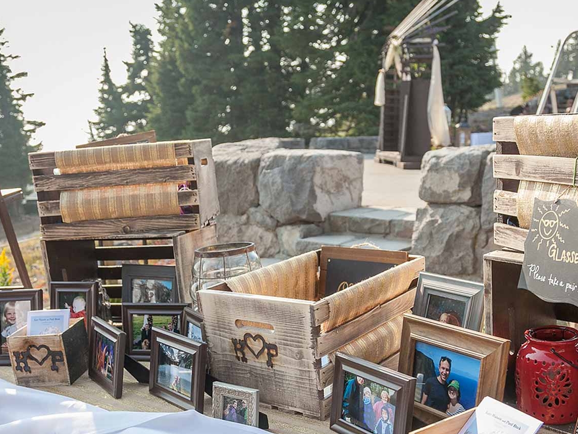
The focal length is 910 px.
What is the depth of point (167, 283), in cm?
245.0
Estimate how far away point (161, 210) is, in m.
2.434
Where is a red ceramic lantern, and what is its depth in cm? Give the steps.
Location: (552, 374)
Endpoints: (549, 424), (554, 326)
Span in the image = √((554 − 549)² + (424 − 326)²) = 98 px
Physical span ≈ 18.8 cm
Distance = focal length × physical span ÷ span in the image = 910 × 18.8 ÷ 98 = 174.6 cm
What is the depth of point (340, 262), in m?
2.275
